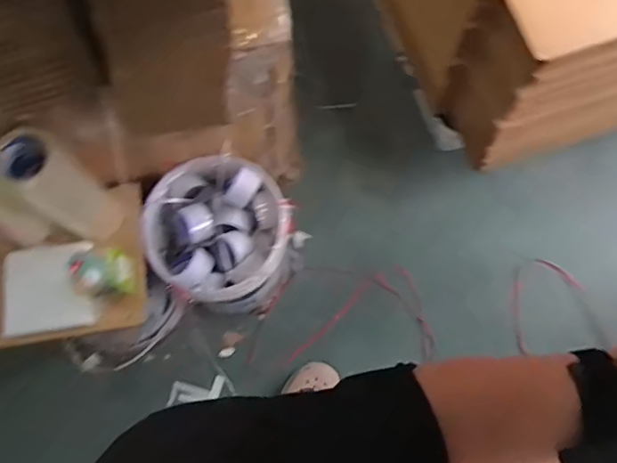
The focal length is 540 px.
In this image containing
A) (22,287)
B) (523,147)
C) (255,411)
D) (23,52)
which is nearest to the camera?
(255,411)

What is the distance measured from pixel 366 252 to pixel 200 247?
56.2 centimetres

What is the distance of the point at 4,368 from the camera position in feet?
4.455

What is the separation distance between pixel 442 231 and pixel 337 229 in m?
0.307

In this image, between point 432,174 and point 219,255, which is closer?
point 219,255

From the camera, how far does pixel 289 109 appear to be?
1.438m

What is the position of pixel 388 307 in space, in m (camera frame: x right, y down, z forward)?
(0.227, 0.216, 1.542)

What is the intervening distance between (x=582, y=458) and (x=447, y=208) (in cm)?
124.9

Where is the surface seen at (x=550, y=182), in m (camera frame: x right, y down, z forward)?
(0.795, -0.162, 1.785)

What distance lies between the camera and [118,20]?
659 millimetres

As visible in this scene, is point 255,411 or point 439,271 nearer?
point 255,411

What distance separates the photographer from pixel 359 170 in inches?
62.21

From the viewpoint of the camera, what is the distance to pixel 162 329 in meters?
1.432

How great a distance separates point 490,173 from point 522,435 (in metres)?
1.243

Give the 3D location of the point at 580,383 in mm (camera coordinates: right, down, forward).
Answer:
(193, 108, 387)

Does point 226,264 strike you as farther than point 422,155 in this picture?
No

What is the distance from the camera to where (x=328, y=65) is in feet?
5.595

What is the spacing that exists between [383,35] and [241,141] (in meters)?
0.668

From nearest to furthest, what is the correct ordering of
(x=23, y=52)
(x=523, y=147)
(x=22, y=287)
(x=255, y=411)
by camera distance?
1. (x=255, y=411)
2. (x=23, y=52)
3. (x=22, y=287)
4. (x=523, y=147)

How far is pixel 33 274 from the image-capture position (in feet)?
3.716

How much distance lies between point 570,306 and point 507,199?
0.361 m

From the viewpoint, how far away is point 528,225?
5.072 feet

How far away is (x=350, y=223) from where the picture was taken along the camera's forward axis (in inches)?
62.51
